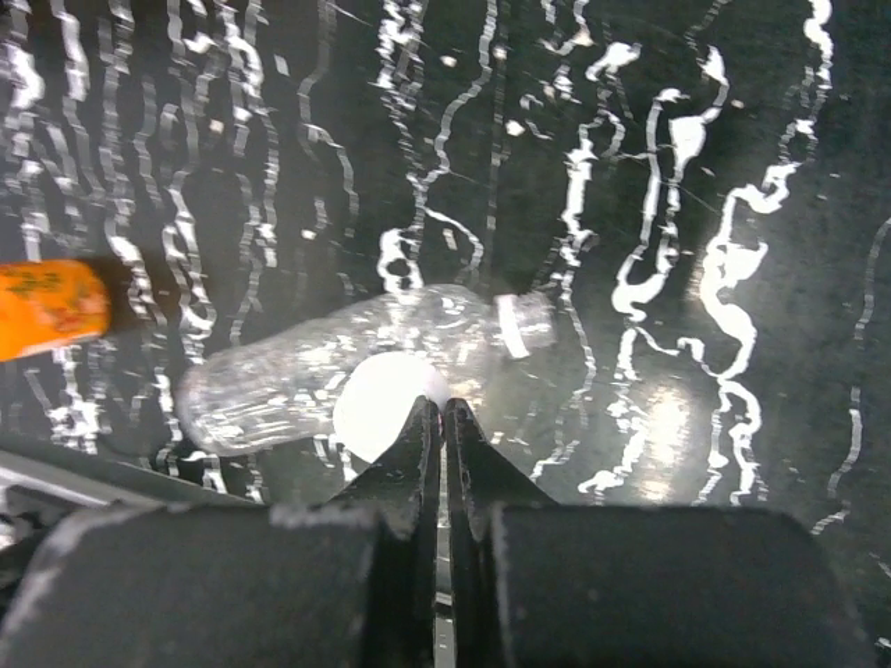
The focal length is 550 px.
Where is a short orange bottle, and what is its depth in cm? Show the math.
Pixel: (53, 299)
Edge pixels: (46, 261), (56, 346)
Size in the image = sqrt((56 - 46)^2 + (346 - 261)^2) = 86 px
Physical size: about 6.0 cm
Depth = focal length * physical size / size in the image = 550 * 6.0 / 86 = 38.4 cm
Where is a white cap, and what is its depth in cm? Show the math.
Pixel: (372, 409)
Edge pixels: (335, 435), (431, 365)
Size in the image = sqrt((431 - 335)^2 + (435 - 365)^2) = 119 px
Physical size: about 3.3 cm
Depth = focal length * physical size / size in the image = 550 * 3.3 / 119 = 15.3 cm
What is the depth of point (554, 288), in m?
0.28
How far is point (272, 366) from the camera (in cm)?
29.2
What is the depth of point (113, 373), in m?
0.42
